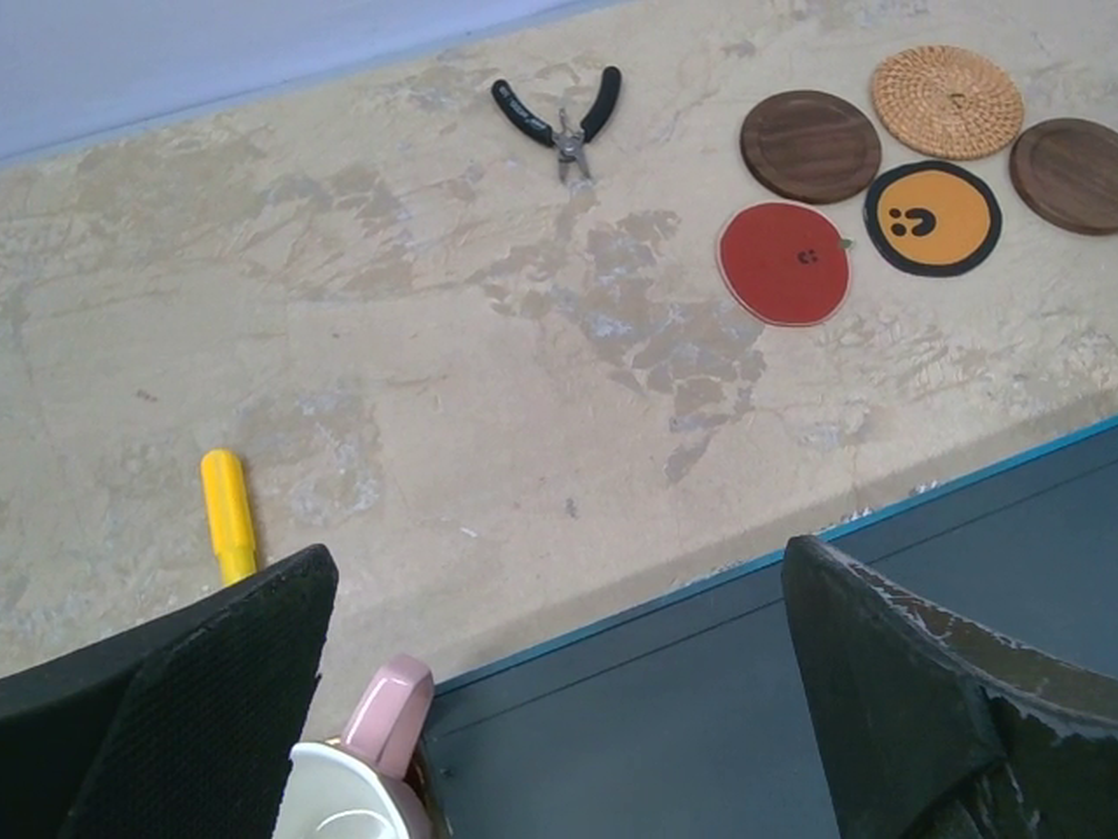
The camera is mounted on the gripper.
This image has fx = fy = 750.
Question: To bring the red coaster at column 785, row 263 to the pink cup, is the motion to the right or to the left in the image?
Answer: left

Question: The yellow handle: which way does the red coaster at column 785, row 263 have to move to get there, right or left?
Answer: left

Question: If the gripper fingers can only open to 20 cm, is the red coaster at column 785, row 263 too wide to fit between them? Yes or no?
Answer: no

